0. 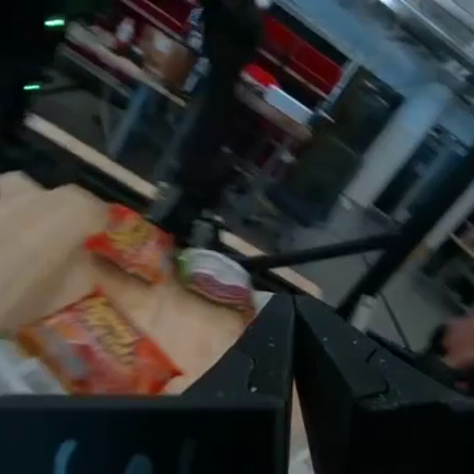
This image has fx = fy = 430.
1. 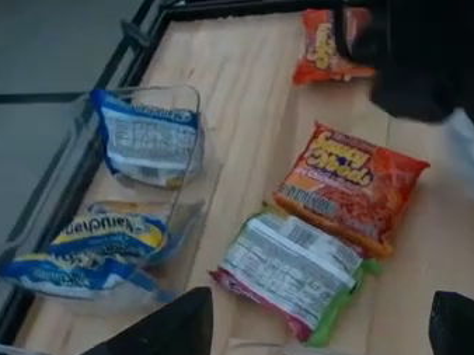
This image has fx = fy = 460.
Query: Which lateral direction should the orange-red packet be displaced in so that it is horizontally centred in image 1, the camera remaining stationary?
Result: left
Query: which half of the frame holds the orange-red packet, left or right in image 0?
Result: left
